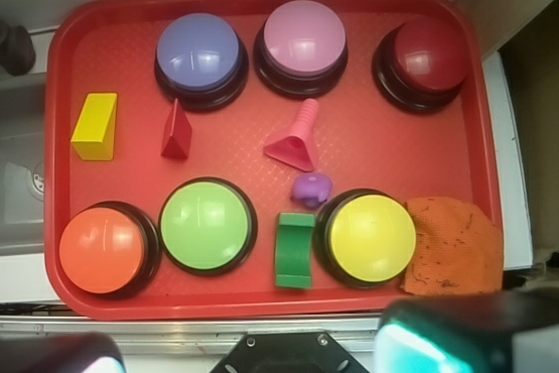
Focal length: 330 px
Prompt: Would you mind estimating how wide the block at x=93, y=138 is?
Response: 1.3in.

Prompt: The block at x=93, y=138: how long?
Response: 2.5in.

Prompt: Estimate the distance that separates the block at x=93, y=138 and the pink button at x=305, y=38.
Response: 8.0in.

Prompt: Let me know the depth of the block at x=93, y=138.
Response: 11.2in.

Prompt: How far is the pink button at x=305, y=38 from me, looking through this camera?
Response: 10.9in.

